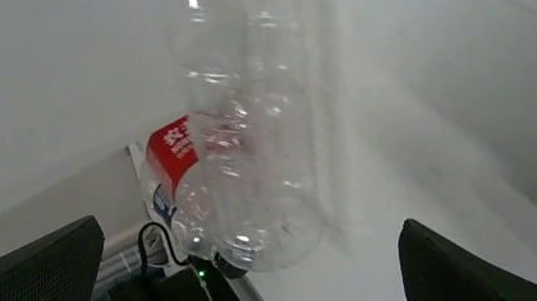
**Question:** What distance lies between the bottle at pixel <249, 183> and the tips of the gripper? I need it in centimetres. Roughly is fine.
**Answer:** approximately 12 cm

